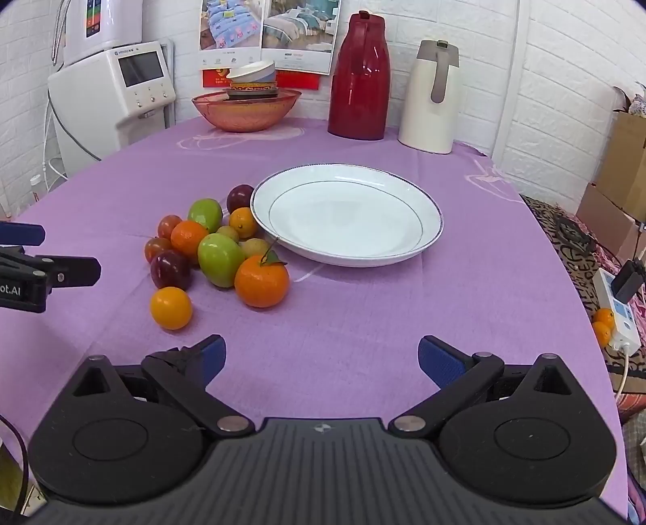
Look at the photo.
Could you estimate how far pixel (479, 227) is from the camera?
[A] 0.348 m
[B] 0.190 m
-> [A] 0.348 m
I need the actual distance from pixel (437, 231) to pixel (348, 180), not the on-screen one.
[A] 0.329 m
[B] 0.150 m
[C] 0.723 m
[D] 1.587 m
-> [B] 0.150 m
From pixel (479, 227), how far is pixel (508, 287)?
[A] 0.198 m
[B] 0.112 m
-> [B] 0.112 m
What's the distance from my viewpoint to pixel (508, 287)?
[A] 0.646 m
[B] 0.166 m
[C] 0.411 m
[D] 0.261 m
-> [D] 0.261 m
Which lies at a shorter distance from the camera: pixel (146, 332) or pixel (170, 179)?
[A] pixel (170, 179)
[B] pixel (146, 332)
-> [B] pixel (146, 332)
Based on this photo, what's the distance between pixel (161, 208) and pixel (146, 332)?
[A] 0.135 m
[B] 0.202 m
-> [B] 0.202 m
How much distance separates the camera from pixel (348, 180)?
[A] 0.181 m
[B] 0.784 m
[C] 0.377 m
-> [C] 0.377 m
